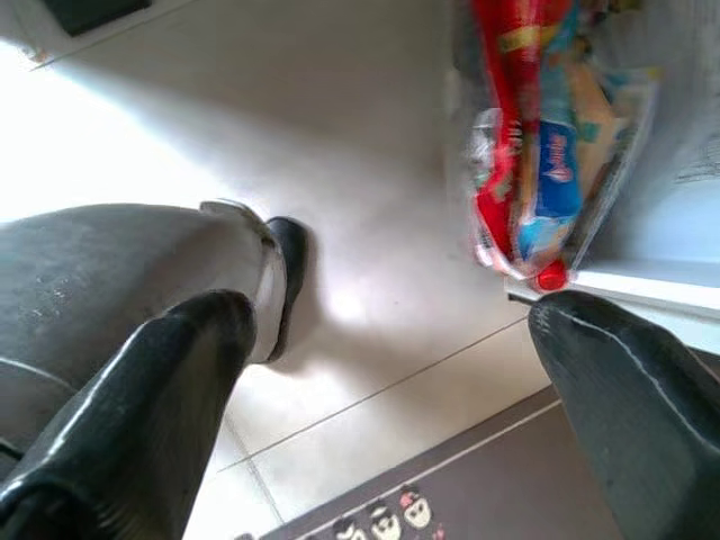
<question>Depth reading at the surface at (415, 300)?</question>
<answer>631 mm</answer>
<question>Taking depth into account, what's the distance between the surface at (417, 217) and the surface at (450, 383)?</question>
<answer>240 mm</answer>
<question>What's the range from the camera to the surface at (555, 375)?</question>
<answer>94 mm</answer>
